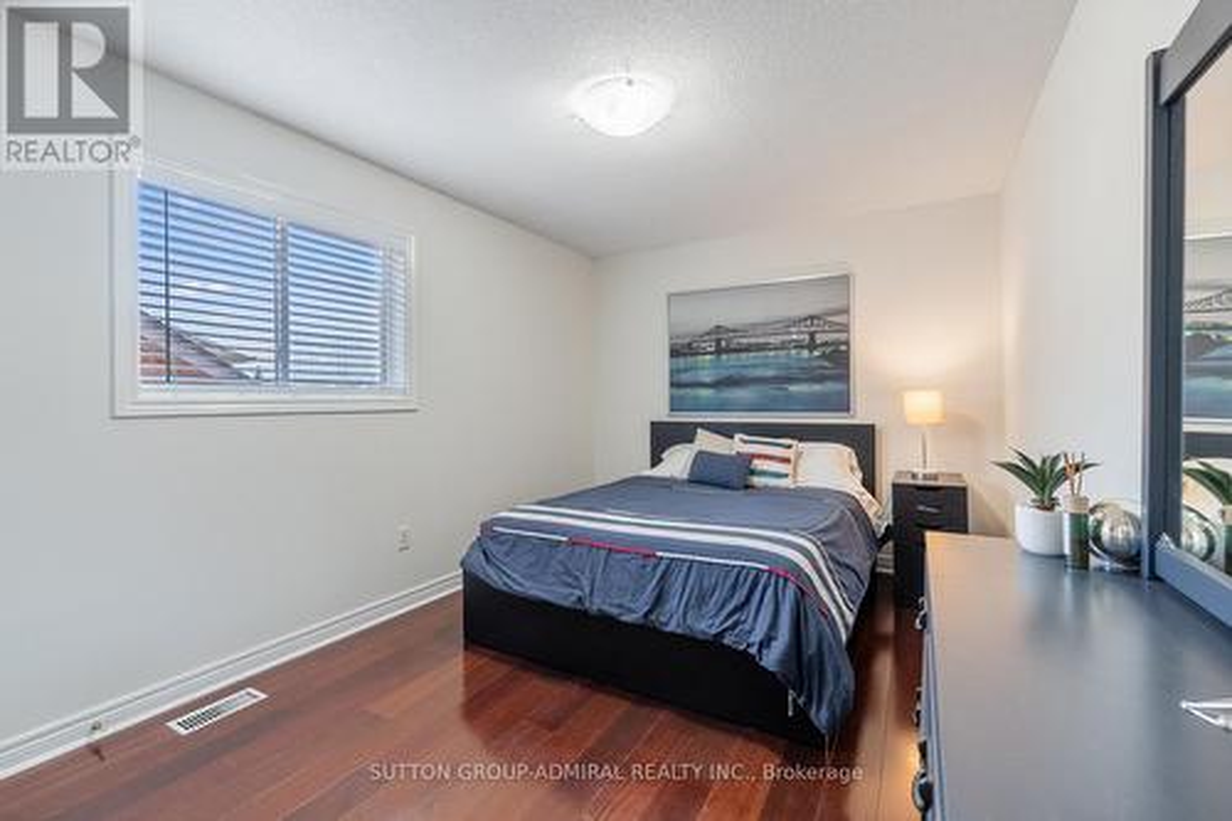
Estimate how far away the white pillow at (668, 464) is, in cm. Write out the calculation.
Edges: (642, 473), (696, 447)
Actual size: about 42.5 cm
Apparent size = sqrt((696 - 642)^2 + (473 - 447)^2) = 60 px
Focal length: about 560 px
Depth = focal length * actual size / apparent size = 560 * 42.5 / 60 = 396.7 cm
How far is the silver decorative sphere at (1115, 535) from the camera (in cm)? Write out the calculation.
Edges: (1115, 503), (1115, 568)
Actual size: about 14.1 cm
Apparent size = 568 - 503 = 65 px
Depth = focal length * actual size / apparent size = 560 * 14.1 / 65 = 121.5 cm
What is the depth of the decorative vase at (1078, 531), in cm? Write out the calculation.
Edges: (1076, 494), (1077, 568)
Actual size: about 16.6 cm
Apparent size = sqrt((1077 - 1076)^2 + (568 - 494)^2) = 74 px
Depth = focal length * actual size / apparent size = 560 * 16.6 / 74 = 125.6 cm
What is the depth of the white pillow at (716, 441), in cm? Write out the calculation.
Edges: (693, 438), (734, 444)
Actual size: about 29.4 cm
Apparent size = sqrt((734 - 693)^2 + (444 - 438)^2) = 41 px
Depth = focal length * actual size / apparent size = 560 * 29.4 / 41 = 401.6 cm
